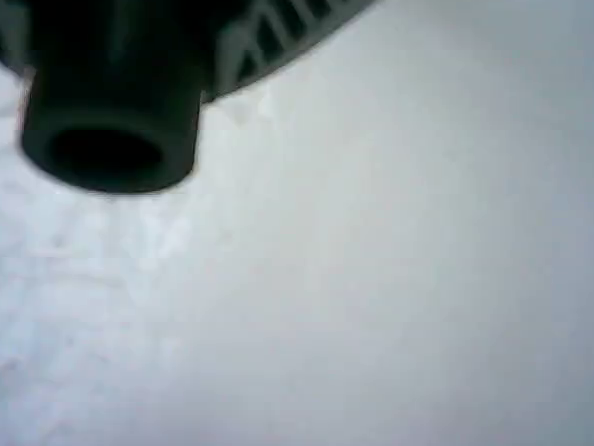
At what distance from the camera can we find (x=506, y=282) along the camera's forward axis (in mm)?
220

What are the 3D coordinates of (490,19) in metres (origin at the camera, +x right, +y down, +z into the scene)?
(0.076, -0.079, 0.176)

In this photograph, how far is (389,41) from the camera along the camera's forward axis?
18.0cm

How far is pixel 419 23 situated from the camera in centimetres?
17.7

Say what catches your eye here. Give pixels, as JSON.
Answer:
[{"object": "black sleeve", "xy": [111, 125]}]

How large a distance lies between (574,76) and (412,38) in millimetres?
69

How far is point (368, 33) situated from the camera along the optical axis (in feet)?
0.587

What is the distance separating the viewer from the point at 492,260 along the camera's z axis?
215mm

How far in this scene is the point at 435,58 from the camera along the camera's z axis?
0.598 feet

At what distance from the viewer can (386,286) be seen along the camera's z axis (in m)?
0.222

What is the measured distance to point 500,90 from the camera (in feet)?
0.609

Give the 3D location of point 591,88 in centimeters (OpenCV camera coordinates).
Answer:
(12.1, -5.5, 18.4)
